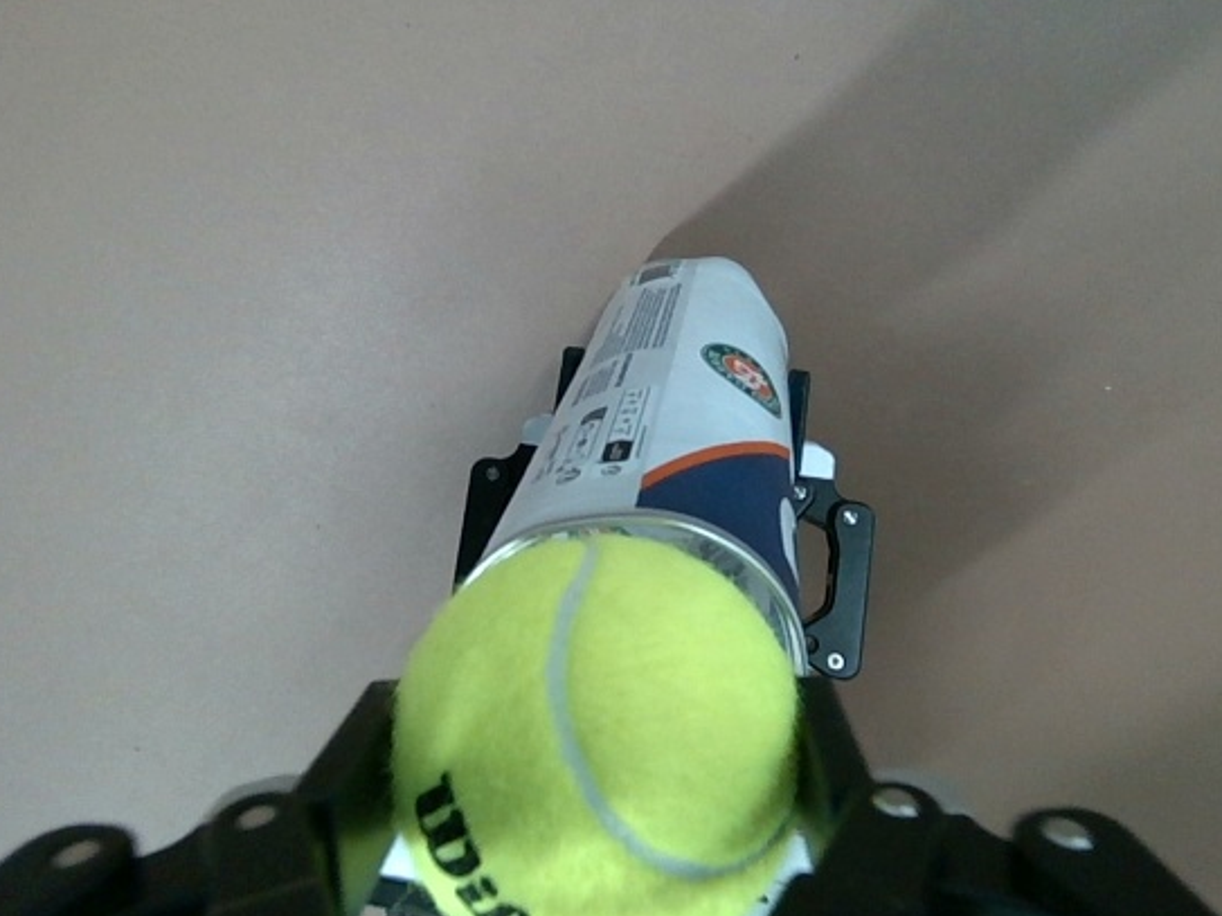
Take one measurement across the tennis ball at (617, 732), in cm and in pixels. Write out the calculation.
Physical span ~ 5.8 cm
Endpoints: (394, 732), (795, 732)
Apparent span = 795 - 394 = 401 px
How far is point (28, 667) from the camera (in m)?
0.46
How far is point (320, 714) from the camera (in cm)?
45.8
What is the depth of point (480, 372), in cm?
37.2
